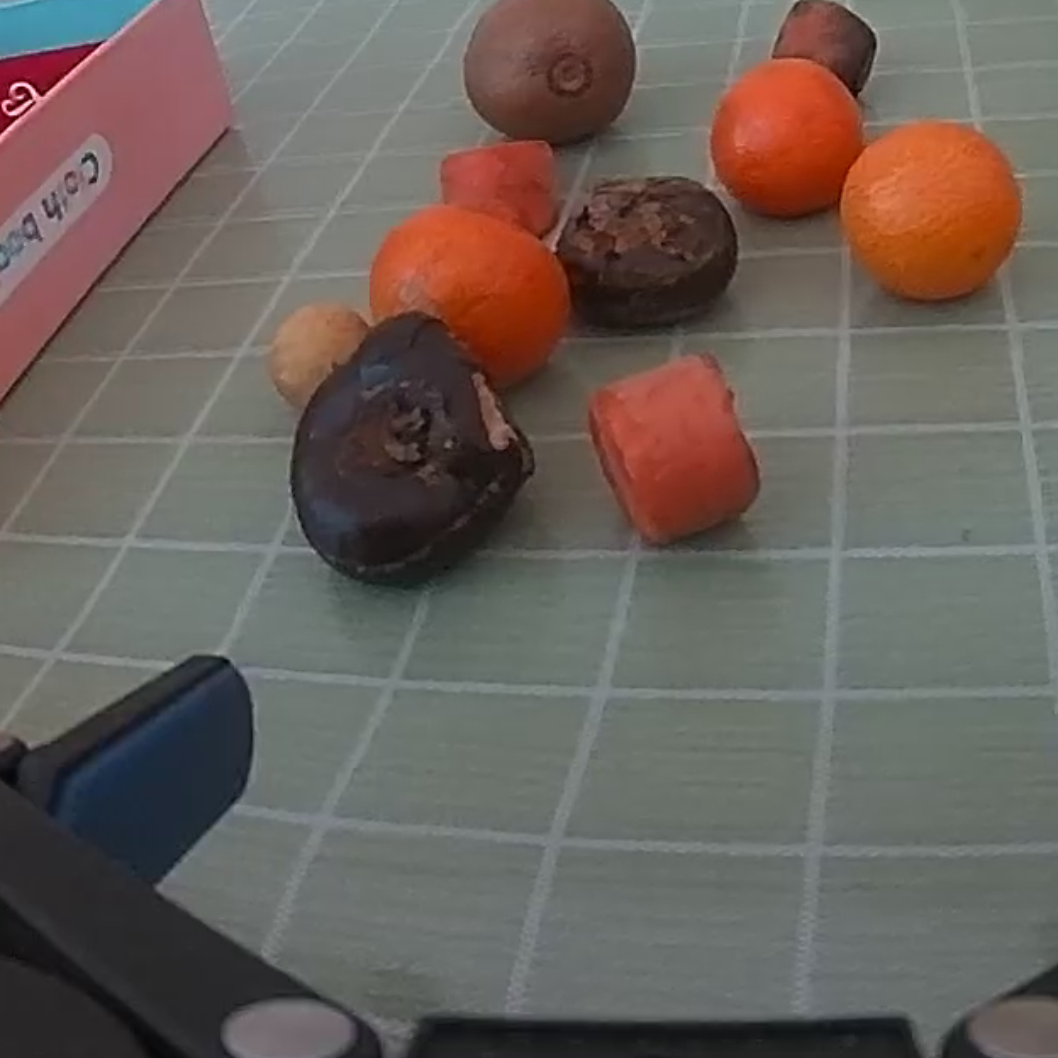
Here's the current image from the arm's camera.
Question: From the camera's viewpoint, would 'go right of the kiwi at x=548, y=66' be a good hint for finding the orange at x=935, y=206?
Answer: yes

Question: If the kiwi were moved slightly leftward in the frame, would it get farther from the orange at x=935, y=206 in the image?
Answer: yes

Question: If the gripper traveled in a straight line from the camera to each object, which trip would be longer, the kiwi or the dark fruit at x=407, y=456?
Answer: the kiwi

